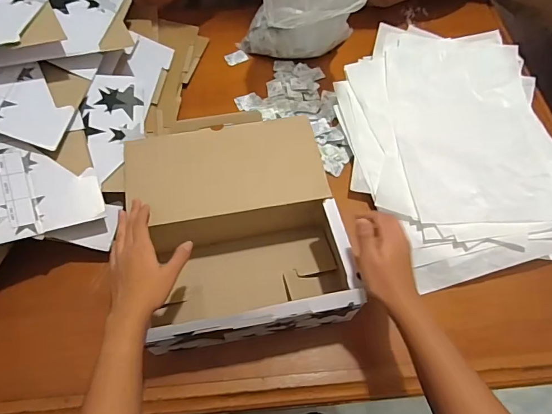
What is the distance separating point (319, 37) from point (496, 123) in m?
0.34

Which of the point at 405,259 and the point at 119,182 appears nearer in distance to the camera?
the point at 405,259

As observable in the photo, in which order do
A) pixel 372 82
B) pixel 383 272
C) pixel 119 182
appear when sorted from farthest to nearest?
pixel 372 82, pixel 119 182, pixel 383 272

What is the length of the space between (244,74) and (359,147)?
275 mm

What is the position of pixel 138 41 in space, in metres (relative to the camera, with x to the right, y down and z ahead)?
(-0.255, -0.307, 0.747)

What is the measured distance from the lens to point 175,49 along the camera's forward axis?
30.82 inches

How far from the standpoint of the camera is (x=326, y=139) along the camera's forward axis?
72.2 centimetres

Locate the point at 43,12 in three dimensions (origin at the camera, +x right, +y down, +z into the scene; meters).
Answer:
(-0.336, -0.282, 0.572)

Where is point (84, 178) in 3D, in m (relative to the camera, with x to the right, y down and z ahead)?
(-0.277, -0.042, 0.576)

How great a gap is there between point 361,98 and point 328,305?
1.287 ft

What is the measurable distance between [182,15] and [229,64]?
0.20 metres

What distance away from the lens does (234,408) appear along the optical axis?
0.54 meters

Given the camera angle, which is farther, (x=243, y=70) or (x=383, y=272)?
(x=243, y=70)

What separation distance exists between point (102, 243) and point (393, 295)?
409 millimetres

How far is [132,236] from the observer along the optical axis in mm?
501

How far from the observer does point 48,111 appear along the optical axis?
581 millimetres

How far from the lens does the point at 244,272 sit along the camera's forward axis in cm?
60.8

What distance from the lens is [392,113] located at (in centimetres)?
72.6

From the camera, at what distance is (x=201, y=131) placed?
600 mm

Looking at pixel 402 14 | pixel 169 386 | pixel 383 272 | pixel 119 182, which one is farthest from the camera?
pixel 402 14

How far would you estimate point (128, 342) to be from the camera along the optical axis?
0.42m

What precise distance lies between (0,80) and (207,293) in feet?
1.43

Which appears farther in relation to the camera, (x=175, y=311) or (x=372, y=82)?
(x=372, y=82)
